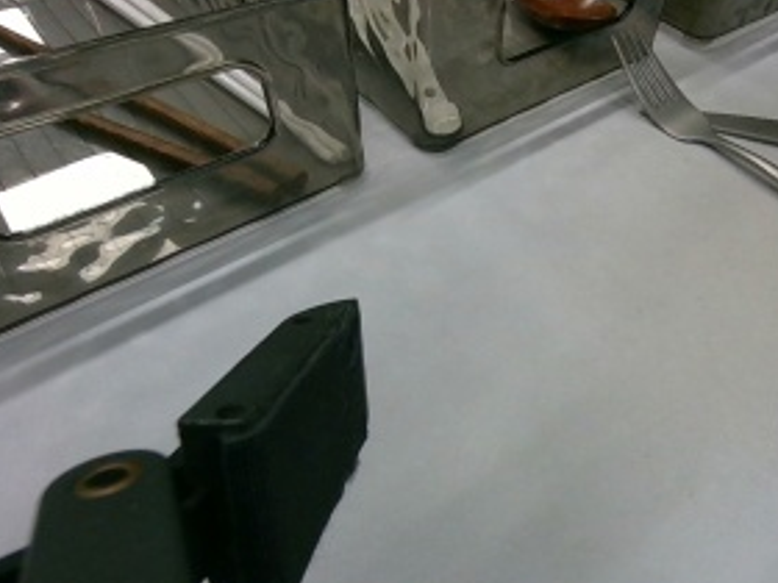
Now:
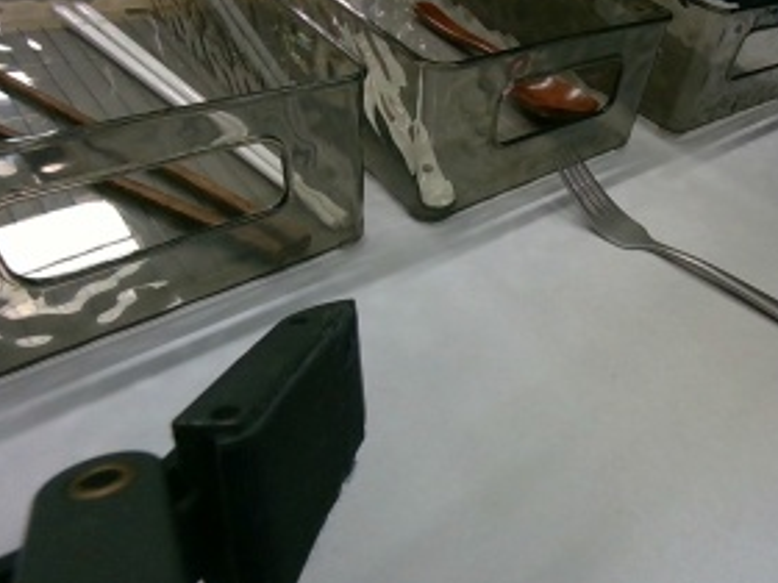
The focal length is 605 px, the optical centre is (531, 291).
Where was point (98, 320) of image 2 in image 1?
[87, 274]
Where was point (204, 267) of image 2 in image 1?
[194, 212]
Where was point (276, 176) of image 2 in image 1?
[262, 107]
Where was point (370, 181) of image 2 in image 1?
[368, 109]
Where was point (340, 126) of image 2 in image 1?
[327, 46]
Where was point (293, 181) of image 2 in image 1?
[279, 112]
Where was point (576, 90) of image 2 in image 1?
out of view
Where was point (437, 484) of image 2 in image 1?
[453, 433]
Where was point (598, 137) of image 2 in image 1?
[617, 48]
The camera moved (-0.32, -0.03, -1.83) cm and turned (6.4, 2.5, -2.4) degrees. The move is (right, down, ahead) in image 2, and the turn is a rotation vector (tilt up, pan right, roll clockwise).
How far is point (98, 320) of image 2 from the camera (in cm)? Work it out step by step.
Same point in image 1: (87, 274)
Lens distortion: small
With the camera's turn undone = (87, 274) rotated by (-6.4, -2.5, 2.4) degrees = (44, 322)
Disparity in x = 44 − 98 = -54 px
Pixels from centre = 44 − 531 = -487 px
Depth = (focal length × move right − pixels from centre × move ahead) / disparity = (605 × (-0.32) − (-487) × (-1.83)) / (-54) = (-193.6 − 891.21) / (-54) = -1084.81 / (-54) = 20.1 cm
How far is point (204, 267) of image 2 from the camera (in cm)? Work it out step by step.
Same point in image 1: (194, 212)
Lens distortion: small
With the camera's turn undone = (194, 212) rotated by (-6.4, -2.5, 2.4) degrees = (164, 264)
Disparity in x = 164 − 204 = -40 px
Pixels from centre = 164 − 531 = -367 px
Depth = (focal length × move right − pixels from centre × move ahead) / disparity = (605 × (-0.32) − (-367) × (-1.83)) / (-40) = (-193.6 − 671.61) / (-40) = -865.21 / (-40) = 21.6 cm
